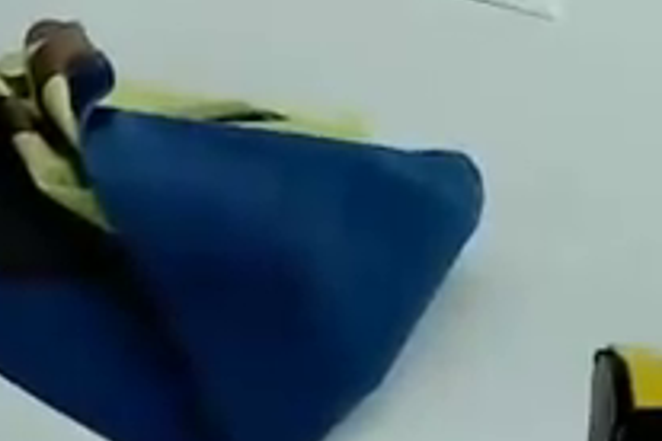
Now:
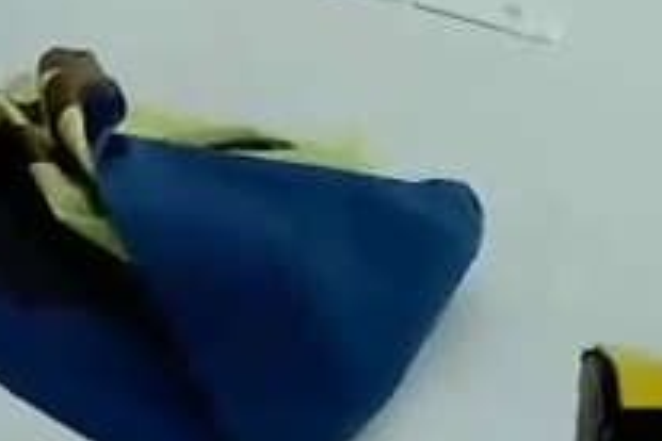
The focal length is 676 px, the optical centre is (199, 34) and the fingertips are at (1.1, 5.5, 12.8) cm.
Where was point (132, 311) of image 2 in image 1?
[117, 283]
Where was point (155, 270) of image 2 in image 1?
[140, 241]
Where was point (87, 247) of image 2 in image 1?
[71, 219]
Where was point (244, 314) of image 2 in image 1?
[232, 287]
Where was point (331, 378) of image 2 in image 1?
[323, 355]
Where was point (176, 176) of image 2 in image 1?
[166, 147]
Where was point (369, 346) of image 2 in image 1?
[363, 321]
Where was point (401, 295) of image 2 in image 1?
[397, 268]
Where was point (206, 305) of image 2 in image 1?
[194, 278]
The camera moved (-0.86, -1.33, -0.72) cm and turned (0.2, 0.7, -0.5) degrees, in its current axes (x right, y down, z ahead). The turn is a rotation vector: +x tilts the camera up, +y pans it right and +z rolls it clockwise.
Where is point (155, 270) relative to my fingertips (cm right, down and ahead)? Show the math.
Match in image 1: (140, 241)
Lens distortion: too large to triangulate
Depth by eye ≈ 24.3 cm
Right of the camera ≈ -1.7 cm
Down from the camera ≈ 8.9 cm
From the fingertips = (right, down, depth) − fingertips = (-1.7, 8.9, 24.3) − (1.1, 5.5, 12.8) = (-2.8, 3.4, 11.5) cm
If I closed now, would that point be between the fingertips? no
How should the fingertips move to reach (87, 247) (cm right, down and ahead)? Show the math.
Match in image 1: (71, 219)
Lens distortion: too large to triangulate
Depth by eye ≈ 27.8 cm
Right of the camera ≈ -4.8 cm
Down from the camera ≈ 9.2 cm
From the fingertips = (right, down, depth) − fingertips = (-4.8, 9.2, 27.8) − (1.1, 5.5, 12.8) = (-5.9, 3.7, 15.0) cm
If I closed now, would that point be between the fingertips? no
